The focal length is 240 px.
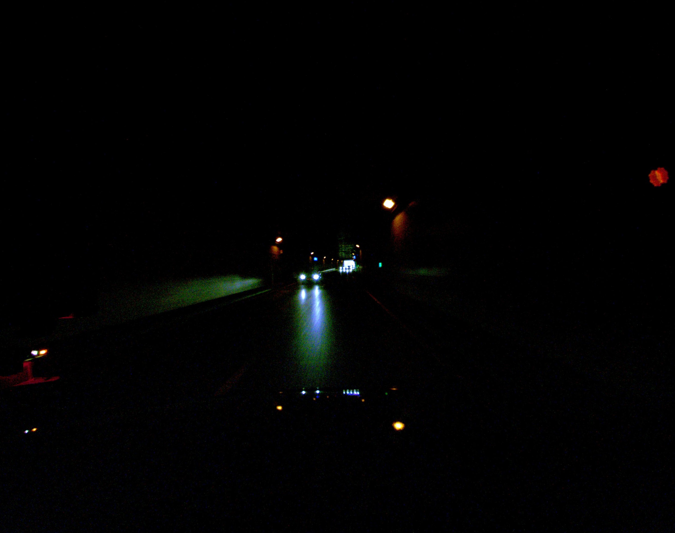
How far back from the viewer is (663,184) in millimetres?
1911

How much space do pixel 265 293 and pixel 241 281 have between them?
6.27 feet

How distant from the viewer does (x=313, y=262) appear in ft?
159

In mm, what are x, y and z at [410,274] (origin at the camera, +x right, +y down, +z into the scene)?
(2774, 210, 9141)

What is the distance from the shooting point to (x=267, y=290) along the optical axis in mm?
16607

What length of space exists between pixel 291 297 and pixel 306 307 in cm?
352

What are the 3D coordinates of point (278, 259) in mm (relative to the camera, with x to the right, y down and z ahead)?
(-5855, -914, 23099)

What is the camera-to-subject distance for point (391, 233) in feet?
40.5

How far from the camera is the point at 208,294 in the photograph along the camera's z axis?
10884 millimetres

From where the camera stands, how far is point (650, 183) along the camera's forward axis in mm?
2007

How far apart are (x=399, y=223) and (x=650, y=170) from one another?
8.54 metres

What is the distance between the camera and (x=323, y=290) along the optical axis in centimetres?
1705

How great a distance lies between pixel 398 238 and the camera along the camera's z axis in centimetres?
1085

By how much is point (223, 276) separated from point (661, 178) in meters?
13.5

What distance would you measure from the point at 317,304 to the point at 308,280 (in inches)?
457

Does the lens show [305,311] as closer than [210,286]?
Yes

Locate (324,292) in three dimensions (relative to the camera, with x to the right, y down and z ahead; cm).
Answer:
(-91, 152, 1545)

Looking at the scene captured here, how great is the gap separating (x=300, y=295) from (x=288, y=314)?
584cm

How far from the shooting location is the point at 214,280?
37.6 ft
